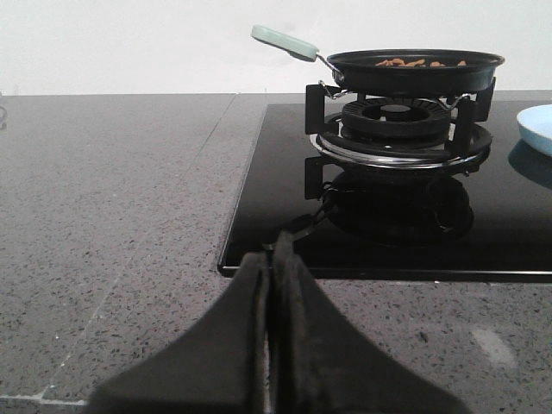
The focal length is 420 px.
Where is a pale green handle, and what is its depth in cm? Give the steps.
Pixel: (285, 41)
Endpoints: (251, 31), (318, 56)
Span in the image = √((318 - 251)² + (56 - 31)²) = 72 px
Actual span ≈ 6.5 cm
Distance from the camera = focal length · actual span / span in the image = 420 · 6.5 / 72 = 37.9 cm
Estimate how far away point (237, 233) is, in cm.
29.4
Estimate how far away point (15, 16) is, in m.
0.679
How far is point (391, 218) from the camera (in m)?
0.306
